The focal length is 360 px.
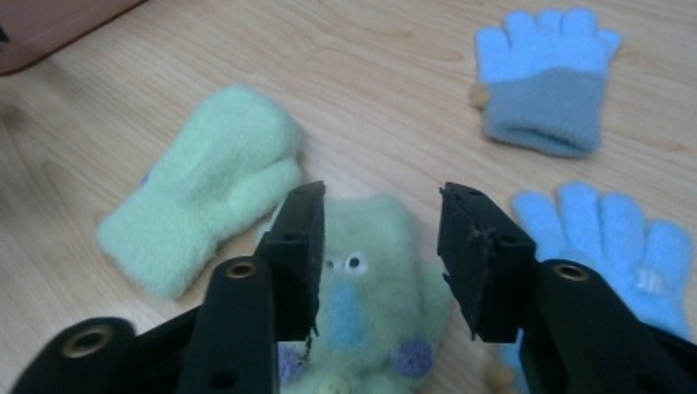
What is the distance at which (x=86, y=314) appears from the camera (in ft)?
0.552

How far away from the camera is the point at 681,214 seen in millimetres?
174

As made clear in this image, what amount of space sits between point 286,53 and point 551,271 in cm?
23.6

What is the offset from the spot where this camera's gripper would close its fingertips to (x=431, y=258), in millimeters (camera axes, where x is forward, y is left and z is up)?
(59, -31, -23)

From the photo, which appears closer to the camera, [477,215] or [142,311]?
[477,215]

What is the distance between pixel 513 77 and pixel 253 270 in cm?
20.7

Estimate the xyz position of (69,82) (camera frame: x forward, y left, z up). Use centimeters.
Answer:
(25.4, 19.9, 8.2)

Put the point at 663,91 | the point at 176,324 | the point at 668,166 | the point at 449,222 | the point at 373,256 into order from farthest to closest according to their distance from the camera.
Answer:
the point at 663,91 → the point at 668,166 → the point at 373,256 → the point at 449,222 → the point at 176,324

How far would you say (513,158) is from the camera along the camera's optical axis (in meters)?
0.197

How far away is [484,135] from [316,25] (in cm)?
15.4

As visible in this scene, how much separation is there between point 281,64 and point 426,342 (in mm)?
201

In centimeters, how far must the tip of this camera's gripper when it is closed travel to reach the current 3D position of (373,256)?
3.8

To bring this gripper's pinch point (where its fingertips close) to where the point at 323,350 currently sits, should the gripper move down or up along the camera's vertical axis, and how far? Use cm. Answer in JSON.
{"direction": "down", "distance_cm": 5.1}

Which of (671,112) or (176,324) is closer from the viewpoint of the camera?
(176,324)

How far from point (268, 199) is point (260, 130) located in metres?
0.037

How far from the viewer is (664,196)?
180mm

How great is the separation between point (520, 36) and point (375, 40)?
0.097 metres

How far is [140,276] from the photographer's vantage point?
6.19 inches

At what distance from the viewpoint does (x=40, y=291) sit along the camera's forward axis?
0.576 feet

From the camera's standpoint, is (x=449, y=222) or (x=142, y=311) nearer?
(x=449, y=222)

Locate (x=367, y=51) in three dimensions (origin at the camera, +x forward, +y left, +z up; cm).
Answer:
(25.2, -1.4, 10.2)

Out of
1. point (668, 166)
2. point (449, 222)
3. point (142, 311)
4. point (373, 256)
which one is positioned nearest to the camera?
point (449, 222)

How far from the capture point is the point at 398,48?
0.823 feet

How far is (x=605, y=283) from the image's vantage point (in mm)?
65

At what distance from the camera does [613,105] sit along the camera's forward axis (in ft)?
0.695

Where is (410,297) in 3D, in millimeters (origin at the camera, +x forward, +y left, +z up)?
(140, -24, -40)

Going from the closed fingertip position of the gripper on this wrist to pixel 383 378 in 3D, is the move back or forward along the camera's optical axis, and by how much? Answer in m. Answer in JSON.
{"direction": "forward", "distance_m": 0.020}
